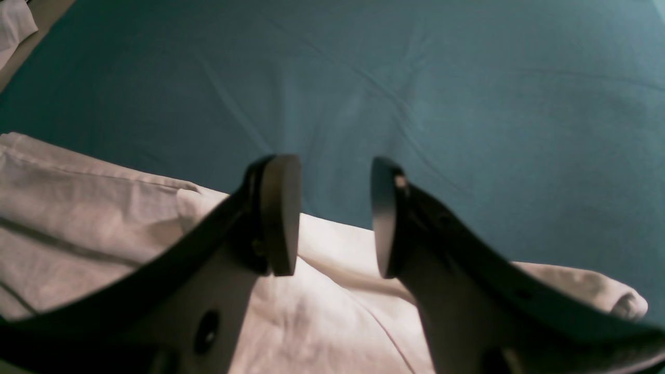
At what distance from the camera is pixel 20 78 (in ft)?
1.402

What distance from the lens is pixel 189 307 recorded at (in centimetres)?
6.1

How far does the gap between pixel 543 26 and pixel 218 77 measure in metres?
0.393

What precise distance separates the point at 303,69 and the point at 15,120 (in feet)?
1.343

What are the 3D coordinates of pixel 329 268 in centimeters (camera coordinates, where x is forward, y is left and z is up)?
(22.9, 0.3, -6.5)

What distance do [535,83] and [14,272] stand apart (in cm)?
54.2

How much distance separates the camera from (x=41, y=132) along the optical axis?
370mm

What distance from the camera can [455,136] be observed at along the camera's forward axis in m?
0.278

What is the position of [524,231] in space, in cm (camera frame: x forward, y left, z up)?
(23.2, -15.7, -3.6)

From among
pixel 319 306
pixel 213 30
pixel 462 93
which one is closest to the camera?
pixel 319 306

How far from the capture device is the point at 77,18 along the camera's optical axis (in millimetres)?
481

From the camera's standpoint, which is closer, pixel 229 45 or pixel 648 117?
pixel 648 117

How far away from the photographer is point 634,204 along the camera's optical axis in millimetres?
227

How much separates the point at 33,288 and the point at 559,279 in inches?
16.69

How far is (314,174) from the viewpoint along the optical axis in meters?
0.285

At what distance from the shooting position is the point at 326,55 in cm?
35.5

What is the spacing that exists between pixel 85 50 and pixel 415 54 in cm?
49.4

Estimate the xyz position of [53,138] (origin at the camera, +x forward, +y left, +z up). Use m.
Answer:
(0.361, 0.359, 0.062)

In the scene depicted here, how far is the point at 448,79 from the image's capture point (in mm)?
310

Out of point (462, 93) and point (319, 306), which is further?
point (462, 93)

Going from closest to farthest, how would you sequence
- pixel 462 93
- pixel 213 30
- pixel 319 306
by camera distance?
pixel 319 306 → pixel 462 93 → pixel 213 30

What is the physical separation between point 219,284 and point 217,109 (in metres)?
0.316

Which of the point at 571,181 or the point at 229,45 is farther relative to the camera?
the point at 229,45
